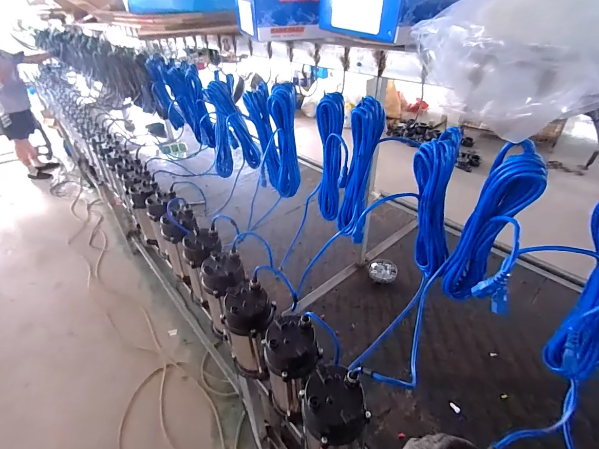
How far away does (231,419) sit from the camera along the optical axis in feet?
4.903

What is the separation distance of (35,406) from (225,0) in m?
2.199

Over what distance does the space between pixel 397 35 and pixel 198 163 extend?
1.603m

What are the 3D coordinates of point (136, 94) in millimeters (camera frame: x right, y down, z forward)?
(-980, -788, 1861)

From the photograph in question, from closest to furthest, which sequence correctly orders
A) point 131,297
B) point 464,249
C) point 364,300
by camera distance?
point 464,249 < point 364,300 < point 131,297

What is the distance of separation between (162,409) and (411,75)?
1.762 meters

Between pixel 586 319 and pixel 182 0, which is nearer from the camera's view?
pixel 586 319

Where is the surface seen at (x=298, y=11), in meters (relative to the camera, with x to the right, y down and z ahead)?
(0.000, -0.532, 0.756)

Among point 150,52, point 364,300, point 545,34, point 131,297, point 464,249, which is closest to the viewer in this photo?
point 545,34

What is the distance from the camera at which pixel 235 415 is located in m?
1.502

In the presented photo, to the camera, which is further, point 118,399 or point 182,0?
point 118,399

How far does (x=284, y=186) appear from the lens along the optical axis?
1031 mm

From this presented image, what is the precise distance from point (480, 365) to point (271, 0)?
3.630 feet

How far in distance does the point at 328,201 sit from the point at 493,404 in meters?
0.688

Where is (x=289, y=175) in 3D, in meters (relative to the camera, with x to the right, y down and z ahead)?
(-0.029, -0.161, 1.013)

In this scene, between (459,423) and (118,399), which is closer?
(459,423)

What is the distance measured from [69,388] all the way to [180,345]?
1.923 ft

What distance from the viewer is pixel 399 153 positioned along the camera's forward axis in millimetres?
921

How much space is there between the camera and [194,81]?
4.051ft

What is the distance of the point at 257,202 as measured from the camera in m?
1.604

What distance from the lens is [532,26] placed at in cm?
36.0

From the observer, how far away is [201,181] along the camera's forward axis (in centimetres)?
175.3

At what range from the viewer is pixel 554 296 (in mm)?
1036
